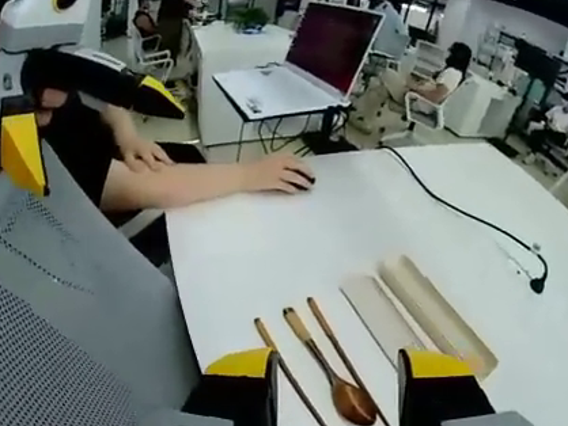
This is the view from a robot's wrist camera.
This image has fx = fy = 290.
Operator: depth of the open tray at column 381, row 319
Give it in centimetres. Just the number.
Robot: 36.4
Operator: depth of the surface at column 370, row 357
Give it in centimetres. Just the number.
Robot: 32.2
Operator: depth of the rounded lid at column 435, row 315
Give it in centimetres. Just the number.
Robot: 35.3
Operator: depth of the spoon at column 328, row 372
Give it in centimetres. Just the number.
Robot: 30.3
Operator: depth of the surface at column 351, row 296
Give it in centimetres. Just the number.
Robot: 39.2
